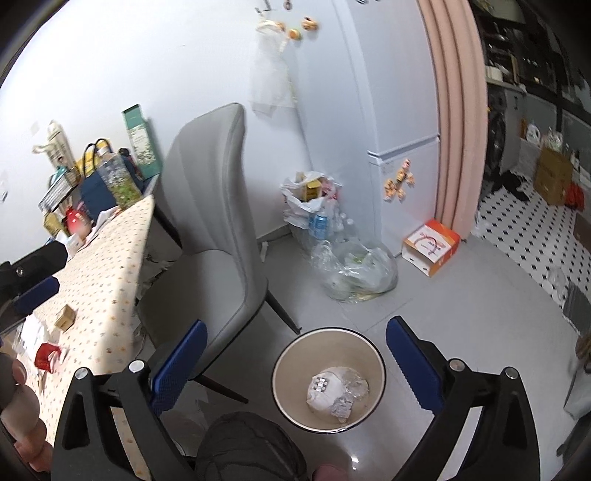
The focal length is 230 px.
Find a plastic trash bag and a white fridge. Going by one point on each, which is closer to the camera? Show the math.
Plastic trash bag: pixel (354, 271), depth ≈ 89.8 cm
White fridge: pixel (362, 74), depth ≈ 52.8 cm
Compare the depths: 52.8 < 89.8
Answer: white fridge
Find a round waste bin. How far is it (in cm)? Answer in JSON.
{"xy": [321, 349], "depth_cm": 55.5}
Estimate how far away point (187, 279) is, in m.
0.720
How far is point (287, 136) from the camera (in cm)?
109.6
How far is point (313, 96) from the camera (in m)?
0.803
